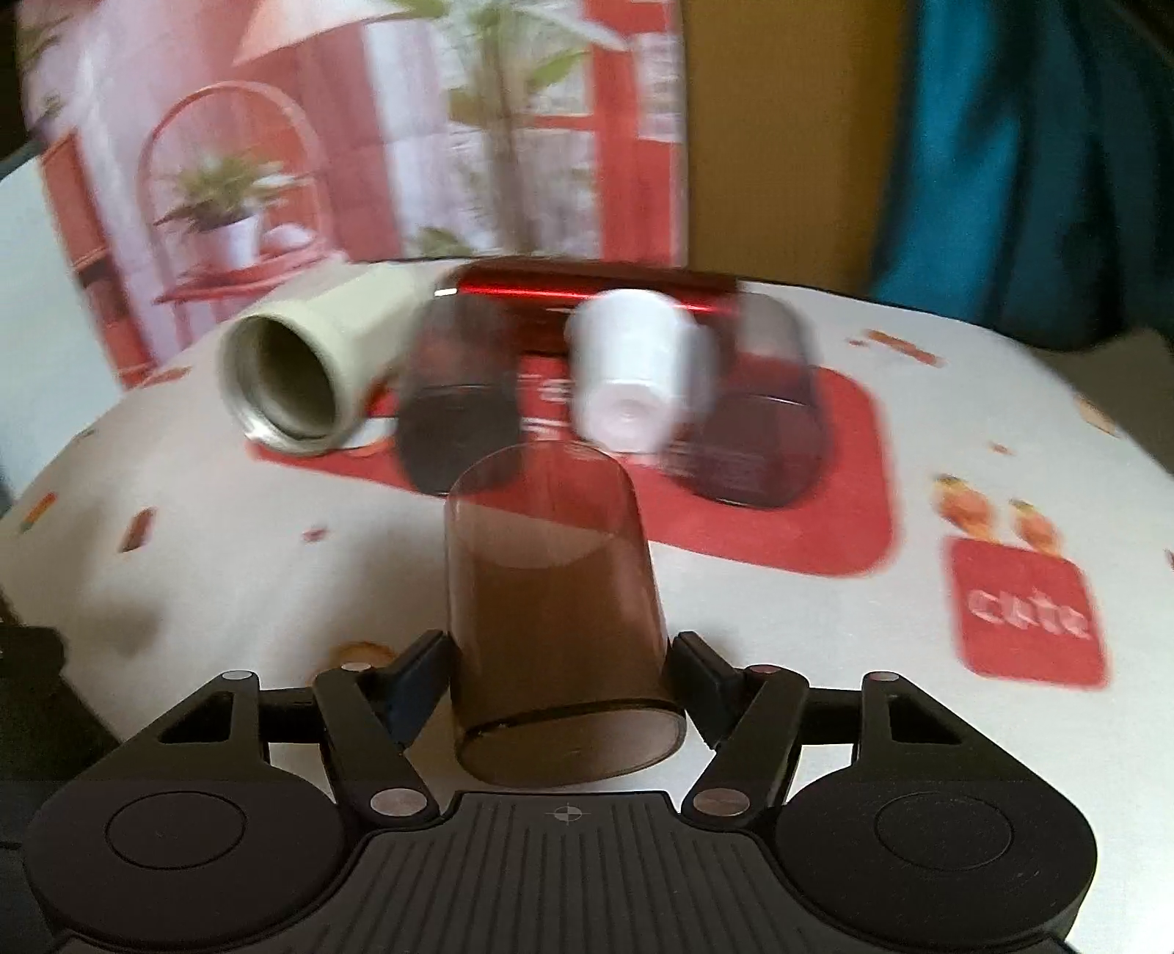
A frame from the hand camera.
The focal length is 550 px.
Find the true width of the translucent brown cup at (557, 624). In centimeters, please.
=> That'd be about 5.0cm.
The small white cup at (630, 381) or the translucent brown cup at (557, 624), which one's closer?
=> the translucent brown cup
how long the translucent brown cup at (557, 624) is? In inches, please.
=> around 3.2in
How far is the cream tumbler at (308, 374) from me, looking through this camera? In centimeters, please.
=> I'd say 30.4cm.
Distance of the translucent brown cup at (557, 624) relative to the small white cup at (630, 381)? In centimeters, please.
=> About 14.2cm, straight-line.
